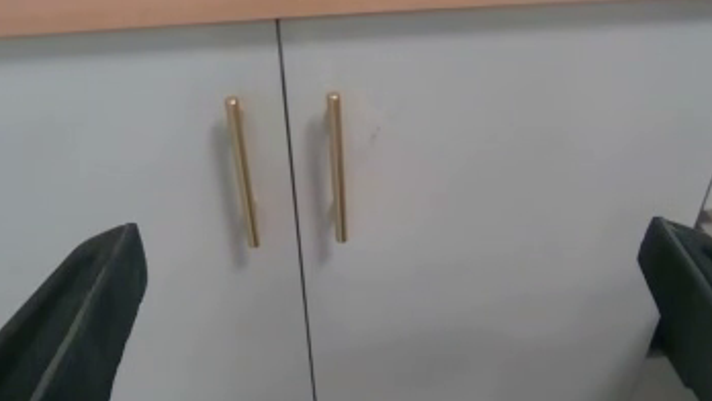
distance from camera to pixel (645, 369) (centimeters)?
approx. 80cm
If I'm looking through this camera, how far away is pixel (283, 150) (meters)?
approx. 0.58m
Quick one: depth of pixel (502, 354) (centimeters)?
approx. 77cm
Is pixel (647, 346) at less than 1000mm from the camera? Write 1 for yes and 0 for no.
1
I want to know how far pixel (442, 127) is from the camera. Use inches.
approx. 23in
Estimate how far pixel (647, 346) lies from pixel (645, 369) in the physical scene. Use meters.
approx. 0.04m
